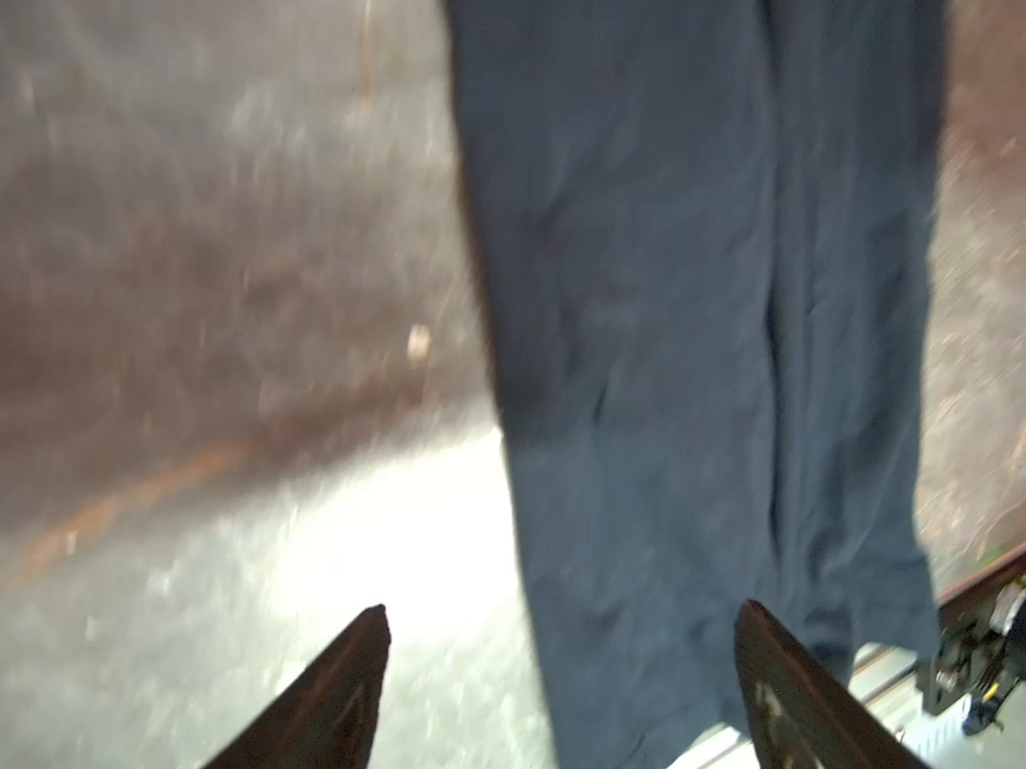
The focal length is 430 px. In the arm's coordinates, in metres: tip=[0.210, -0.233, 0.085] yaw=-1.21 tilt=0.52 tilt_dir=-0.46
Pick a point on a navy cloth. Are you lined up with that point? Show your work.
Navy cloth: pixel (701, 150)
Going straight down, the gripper lands at: (478, 499)
Error right in the picture ~ 0.088 m
Error up in the picture ~ 0.126 m
Picture right, in the arm's axes = (cos(yaw), sin(yaw)) = (cos(-1.21), sin(-1.21)) = (0.353, -0.936)
Picture up, in the arm's axes = (-sin(yaw), cos(yaw)) = (0.936, 0.353)
Move = error right * picture right + error up * picture up = 0.088 * (0.353, -0.936) + 0.126 * (0.936, 0.353) = (0.149, -0.038) m
Target = tip + move = (0.210, -0.233) + (0.149, -0.038) = (0.359, -0.271) m
Distance to move = sqrt(0.149**2 + (-0.038)**2) = 0.154 m
Lined up (within 0.02 m)? 0.154 >= 0.02, so no
